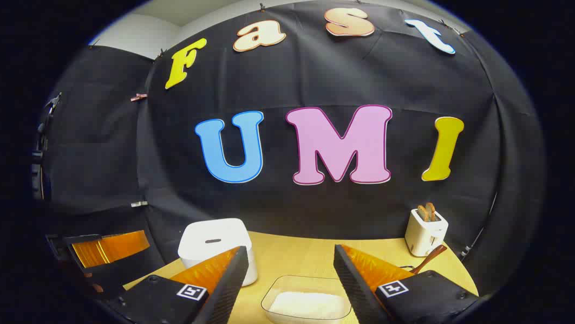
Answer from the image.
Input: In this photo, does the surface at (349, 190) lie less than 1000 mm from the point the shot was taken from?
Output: Yes
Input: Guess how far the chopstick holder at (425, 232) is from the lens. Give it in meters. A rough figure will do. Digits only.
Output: 0.44
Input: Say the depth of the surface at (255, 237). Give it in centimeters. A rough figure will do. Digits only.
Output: 81
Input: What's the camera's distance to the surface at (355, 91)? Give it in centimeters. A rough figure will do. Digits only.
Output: 52
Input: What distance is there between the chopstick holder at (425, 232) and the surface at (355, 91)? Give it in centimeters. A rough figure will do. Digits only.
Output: 63
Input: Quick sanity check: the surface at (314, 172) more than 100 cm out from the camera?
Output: No
